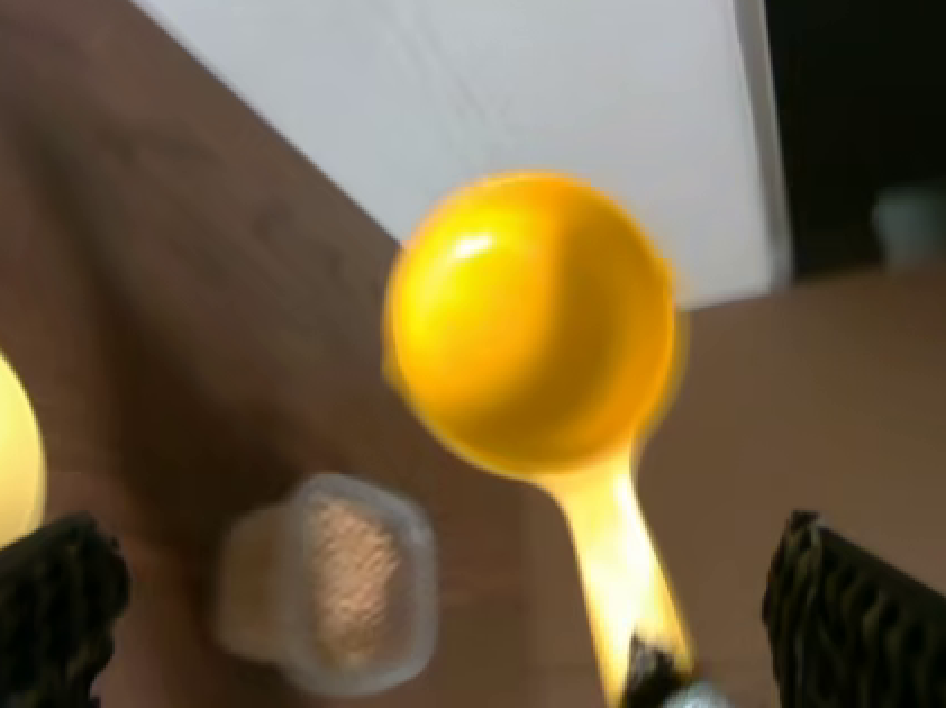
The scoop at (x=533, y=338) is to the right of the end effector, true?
yep
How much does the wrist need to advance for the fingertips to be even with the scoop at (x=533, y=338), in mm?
75 mm ahead.
